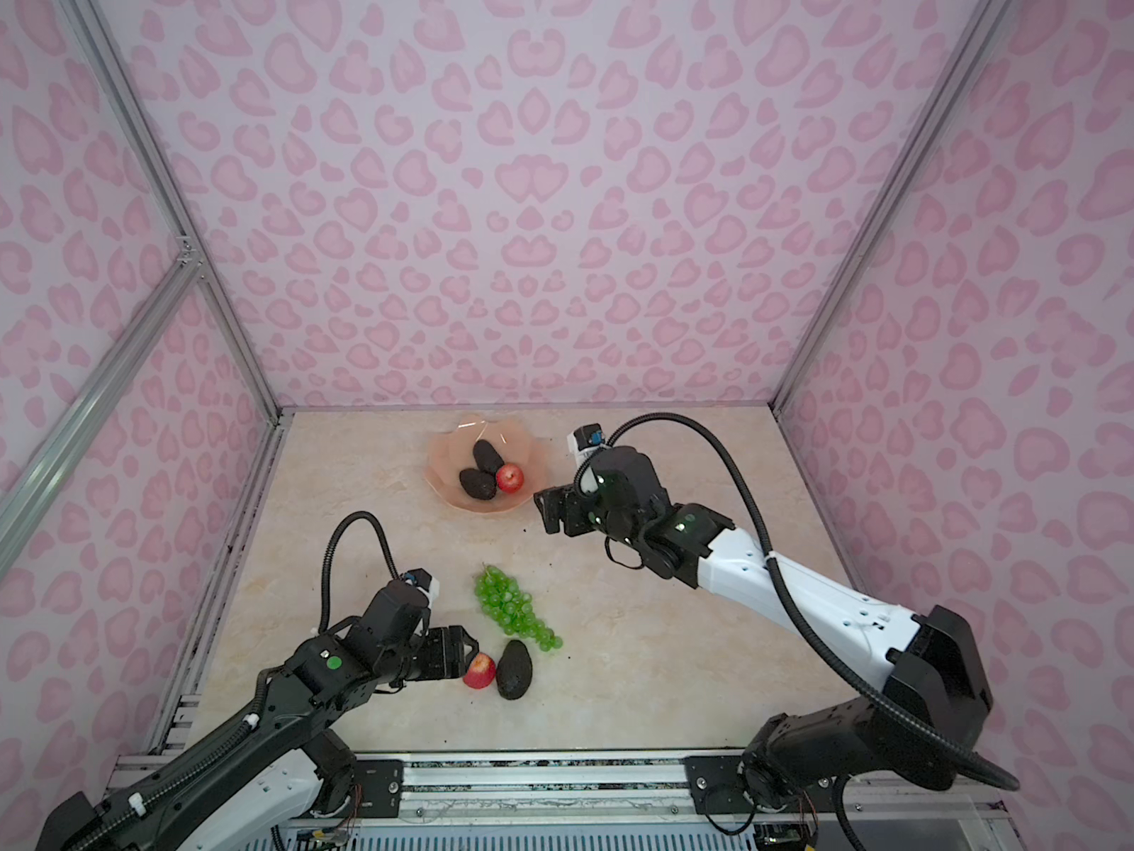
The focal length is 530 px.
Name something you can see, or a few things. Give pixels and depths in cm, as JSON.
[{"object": "dark avocado", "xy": [513, 676], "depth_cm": 80.0}, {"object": "diagonal aluminium frame bar", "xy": [183, 268], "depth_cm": 90.8}, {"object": "green fake grape bunch", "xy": [497, 592], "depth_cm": 90.7}]
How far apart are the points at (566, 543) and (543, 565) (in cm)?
6.6
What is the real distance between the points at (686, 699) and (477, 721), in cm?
32.8
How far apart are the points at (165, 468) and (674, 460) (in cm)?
97.2
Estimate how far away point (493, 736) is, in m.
0.802
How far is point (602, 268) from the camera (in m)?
1.000
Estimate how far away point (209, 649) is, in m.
0.905
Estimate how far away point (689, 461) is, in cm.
113.9
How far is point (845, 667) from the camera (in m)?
0.405
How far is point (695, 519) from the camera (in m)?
0.584
